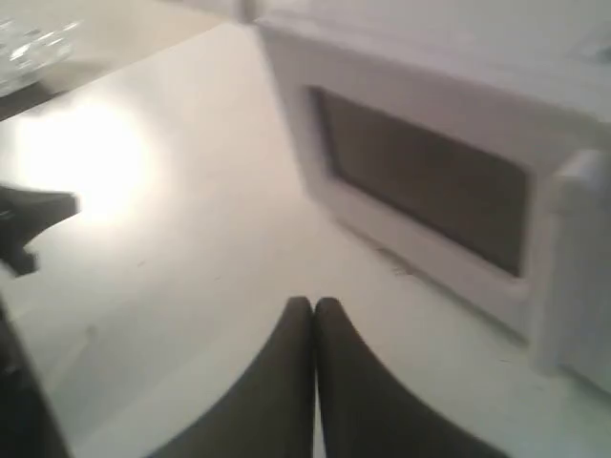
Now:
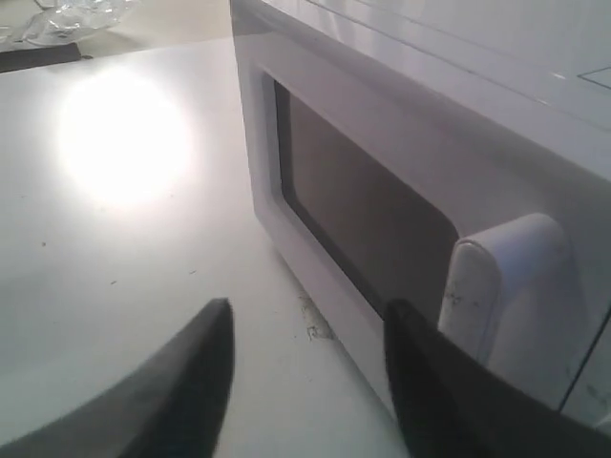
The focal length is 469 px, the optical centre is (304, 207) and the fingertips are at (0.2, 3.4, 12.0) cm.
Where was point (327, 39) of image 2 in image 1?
[376, 57]
